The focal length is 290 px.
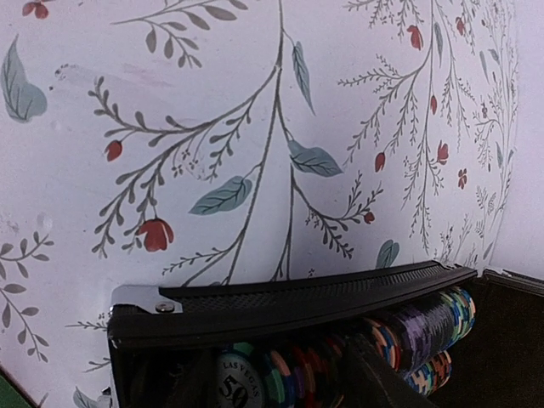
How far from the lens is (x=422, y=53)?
0.453 ft

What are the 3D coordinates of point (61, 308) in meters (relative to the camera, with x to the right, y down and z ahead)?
(-0.072, 0.037, 0.076)

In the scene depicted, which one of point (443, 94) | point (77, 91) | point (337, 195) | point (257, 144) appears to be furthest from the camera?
point (443, 94)

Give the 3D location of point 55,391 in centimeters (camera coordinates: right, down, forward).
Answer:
(-8.8, 7.6, 7.6)

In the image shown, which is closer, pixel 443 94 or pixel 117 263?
pixel 117 263

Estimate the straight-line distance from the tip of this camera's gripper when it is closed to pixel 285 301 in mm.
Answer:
18

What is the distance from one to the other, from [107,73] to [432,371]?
0.674 feet

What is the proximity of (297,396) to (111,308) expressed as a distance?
2.53 inches

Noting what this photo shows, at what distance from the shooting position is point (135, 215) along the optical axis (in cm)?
8.5

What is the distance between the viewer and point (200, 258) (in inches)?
3.88

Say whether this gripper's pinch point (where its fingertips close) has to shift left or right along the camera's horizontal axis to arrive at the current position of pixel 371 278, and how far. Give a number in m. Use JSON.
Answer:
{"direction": "right", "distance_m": 0.046}

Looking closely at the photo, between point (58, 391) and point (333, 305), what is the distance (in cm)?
11.6

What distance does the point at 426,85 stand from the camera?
14.4cm

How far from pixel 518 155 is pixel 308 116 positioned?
0.983ft

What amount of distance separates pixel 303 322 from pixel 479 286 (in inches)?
5.49

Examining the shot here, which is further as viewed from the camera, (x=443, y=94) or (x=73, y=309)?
(x=443, y=94)

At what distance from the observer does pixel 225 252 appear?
0.103 meters

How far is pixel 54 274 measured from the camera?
0.074 m

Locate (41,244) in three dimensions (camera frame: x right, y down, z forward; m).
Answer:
(-0.073, 0.013, 0.071)

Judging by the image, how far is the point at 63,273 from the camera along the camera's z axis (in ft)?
0.247

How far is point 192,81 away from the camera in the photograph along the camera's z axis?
3.38 inches

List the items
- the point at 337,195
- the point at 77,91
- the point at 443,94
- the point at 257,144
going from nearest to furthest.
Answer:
1. the point at 77,91
2. the point at 257,144
3. the point at 337,195
4. the point at 443,94

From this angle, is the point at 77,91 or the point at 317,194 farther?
the point at 317,194

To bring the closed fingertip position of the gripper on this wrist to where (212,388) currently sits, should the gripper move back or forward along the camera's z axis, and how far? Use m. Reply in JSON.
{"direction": "back", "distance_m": 0.020}

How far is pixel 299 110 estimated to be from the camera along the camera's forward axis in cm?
10.7

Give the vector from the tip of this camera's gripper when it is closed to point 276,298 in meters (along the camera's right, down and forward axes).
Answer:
(0.000, -0.018, 0.005)

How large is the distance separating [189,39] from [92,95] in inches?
1.42
